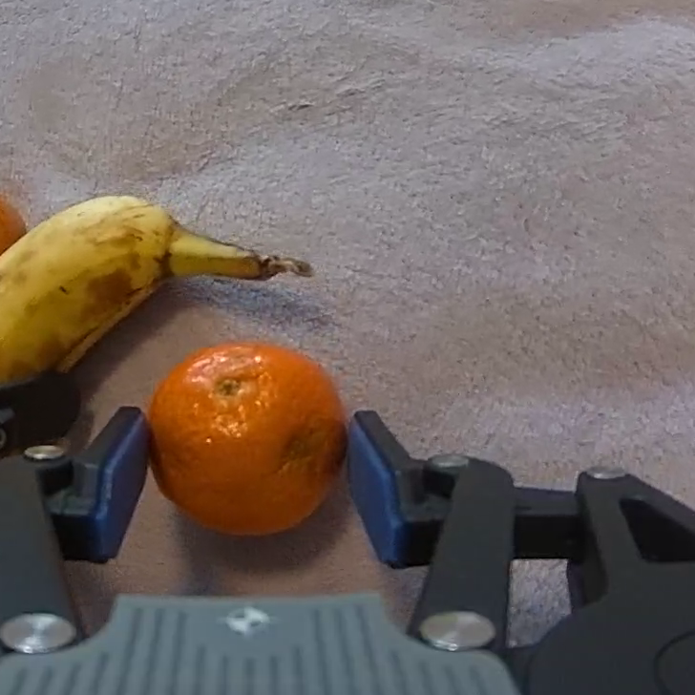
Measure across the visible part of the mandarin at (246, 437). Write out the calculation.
Real size ≈ 4.1 cm
Edge pixels: (246, 342), (246, 537)
Size in pixels = 537 − 342 = 195 px
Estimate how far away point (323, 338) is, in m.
0.193
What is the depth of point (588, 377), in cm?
16.7
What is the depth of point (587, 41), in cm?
20.6
